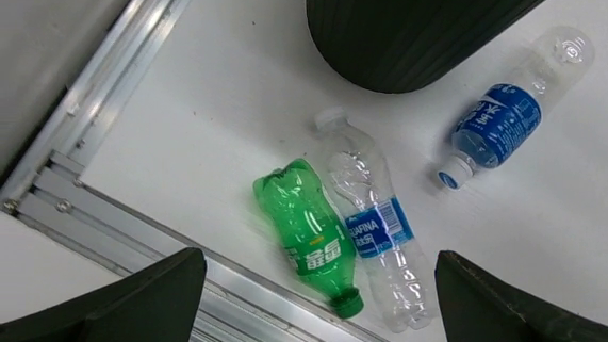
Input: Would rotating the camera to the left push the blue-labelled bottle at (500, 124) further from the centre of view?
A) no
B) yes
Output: B
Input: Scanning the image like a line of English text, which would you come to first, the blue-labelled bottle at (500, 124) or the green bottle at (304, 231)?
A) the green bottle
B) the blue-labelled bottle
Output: A
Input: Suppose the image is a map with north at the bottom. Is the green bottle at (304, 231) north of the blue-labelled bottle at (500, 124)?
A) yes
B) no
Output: A
